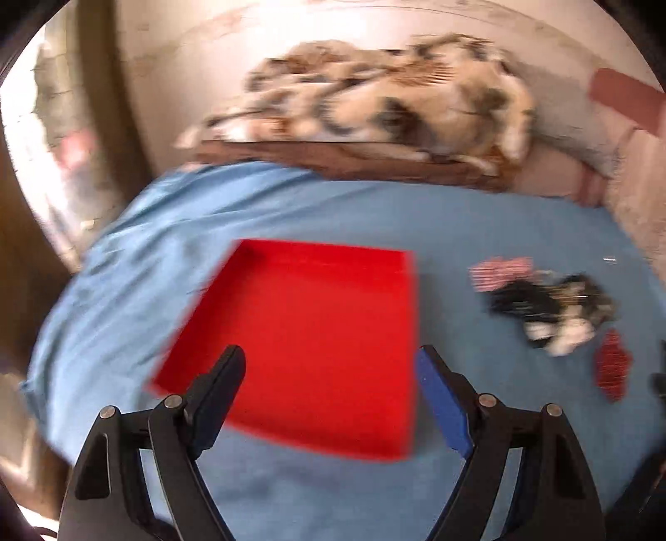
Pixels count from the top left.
Which is nearer in depth, pixel (409, 93) or pixel (139, 128)? Reply in plain English.
=> Should be pixel (409, 93).
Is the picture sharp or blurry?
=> Rather blurry.
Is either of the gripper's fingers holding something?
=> No, both are empty.
Please tell me the depth of the red tray at (308, 333) as seen from the camera. No need to be exact. Reply in plain English.
=> I'd say 27 centimetres.
Given pixel (296, 72) and pixel (540, 362), return the one closer to the camera. Reply in plain English.
=> It looks like pixel (540, 362) is nearer.
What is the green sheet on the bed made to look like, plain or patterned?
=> The sheet is blue rather than green, and it looks plain.
Pixel (319, 409) is how far from the camera? No need to be exact. Reply in plain English.
=> 21 centimetres, roughly.
